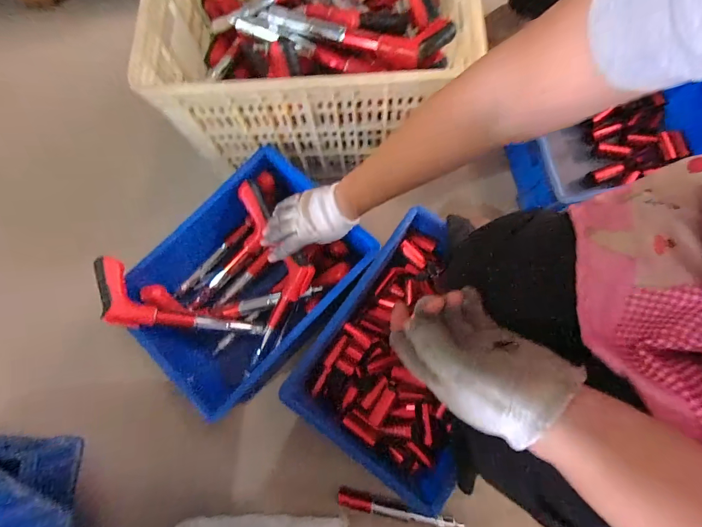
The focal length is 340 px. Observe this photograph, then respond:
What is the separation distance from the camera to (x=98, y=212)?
116.5 centimetres

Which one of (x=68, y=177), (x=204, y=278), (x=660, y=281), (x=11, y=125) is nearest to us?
(x=660, y=281)

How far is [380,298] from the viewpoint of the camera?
68.5 cm

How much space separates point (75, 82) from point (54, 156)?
0.792 feet

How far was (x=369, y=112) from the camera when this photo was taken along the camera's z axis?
566 millimetres

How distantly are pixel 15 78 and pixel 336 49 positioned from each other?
102.6 cm

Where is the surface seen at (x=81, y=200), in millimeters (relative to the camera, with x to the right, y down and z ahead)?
(-881, -206, 1123)

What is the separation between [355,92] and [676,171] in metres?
0.387

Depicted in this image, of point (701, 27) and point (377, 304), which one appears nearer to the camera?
point (701, 27)

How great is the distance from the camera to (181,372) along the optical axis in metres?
0.572

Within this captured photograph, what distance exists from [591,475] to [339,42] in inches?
25.51

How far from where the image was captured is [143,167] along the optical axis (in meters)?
1.225

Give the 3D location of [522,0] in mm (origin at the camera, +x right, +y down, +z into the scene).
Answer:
(396, -607, 798)

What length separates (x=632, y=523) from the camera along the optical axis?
0.188 metres

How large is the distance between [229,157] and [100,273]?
1.025 ft

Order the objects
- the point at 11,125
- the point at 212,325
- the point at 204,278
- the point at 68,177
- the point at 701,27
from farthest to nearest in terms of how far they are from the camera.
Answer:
the point at 68,177, the point at 11,125, the point at 204,278, the point at 212,325, the point at 701,27

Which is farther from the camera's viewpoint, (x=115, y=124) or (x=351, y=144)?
(x=115, y=124)

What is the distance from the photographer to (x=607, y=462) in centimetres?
19.2

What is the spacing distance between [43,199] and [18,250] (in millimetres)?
165

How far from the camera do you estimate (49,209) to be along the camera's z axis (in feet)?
3.511

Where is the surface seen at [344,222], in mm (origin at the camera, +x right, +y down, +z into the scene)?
(-9, -57, 483)

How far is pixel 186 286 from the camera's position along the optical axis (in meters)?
0.720

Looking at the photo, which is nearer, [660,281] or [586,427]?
[586,427]
